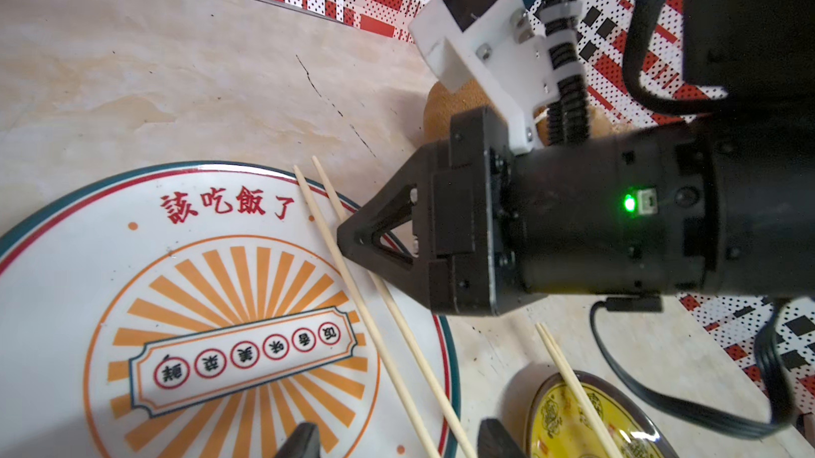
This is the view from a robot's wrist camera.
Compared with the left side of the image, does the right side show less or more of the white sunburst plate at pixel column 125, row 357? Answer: less
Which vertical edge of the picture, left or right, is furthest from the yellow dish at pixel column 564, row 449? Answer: left
